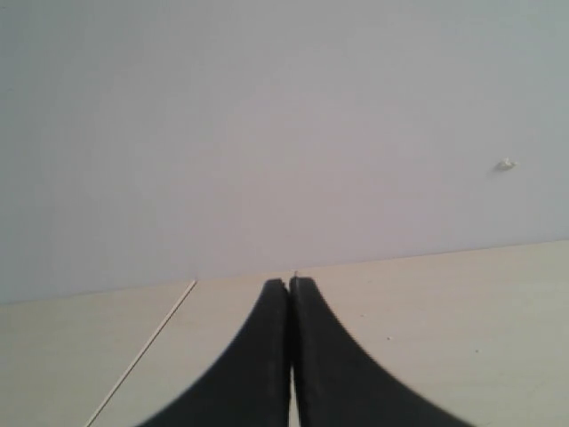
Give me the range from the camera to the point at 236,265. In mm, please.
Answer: 746 mm
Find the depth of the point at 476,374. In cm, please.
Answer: 43.1 cm
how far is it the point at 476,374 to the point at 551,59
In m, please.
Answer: 0.392 m
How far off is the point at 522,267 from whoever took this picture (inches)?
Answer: 23.5 in
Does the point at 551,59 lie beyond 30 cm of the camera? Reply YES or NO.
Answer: YES
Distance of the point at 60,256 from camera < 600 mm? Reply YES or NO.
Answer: NO
